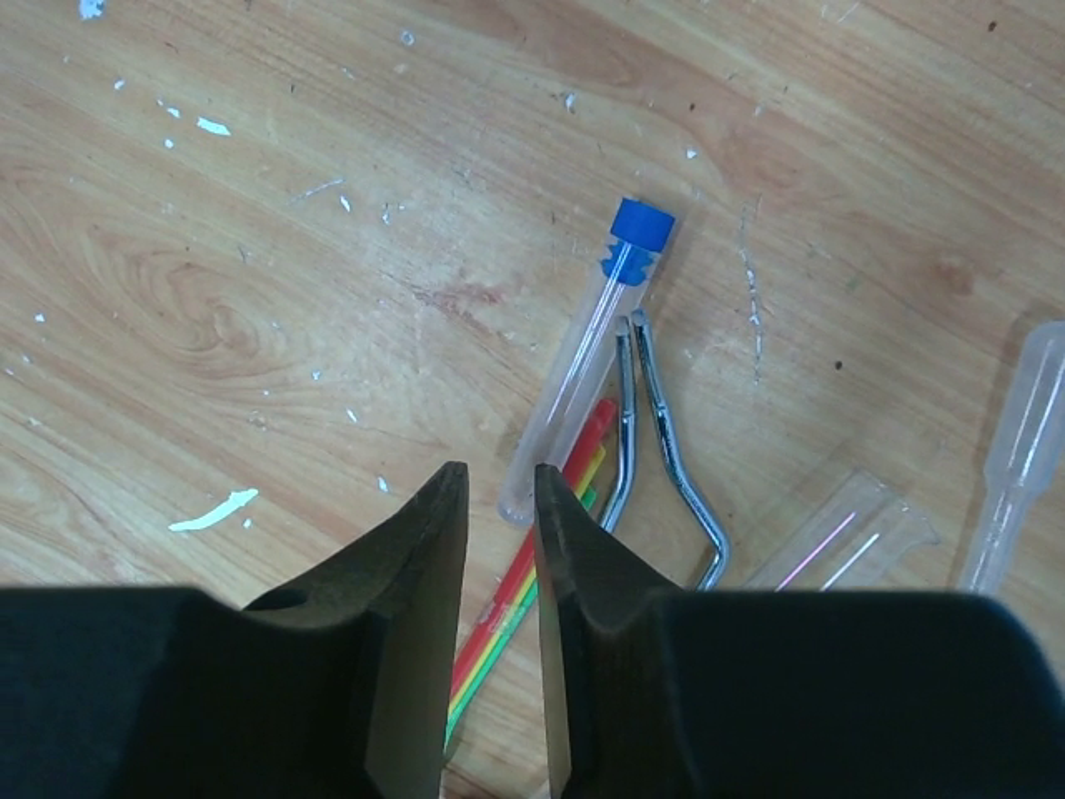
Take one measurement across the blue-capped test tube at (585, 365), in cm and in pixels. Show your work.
Physical size ≈ 1.3 cm
Edge pixels: (558, 354), (605, 374)
Size in pixels = sqrt((605 - 558)^2 + (374 - 354)^2) = 51 px
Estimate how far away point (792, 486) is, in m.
0.159
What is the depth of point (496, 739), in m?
0.196
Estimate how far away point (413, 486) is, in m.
0.177
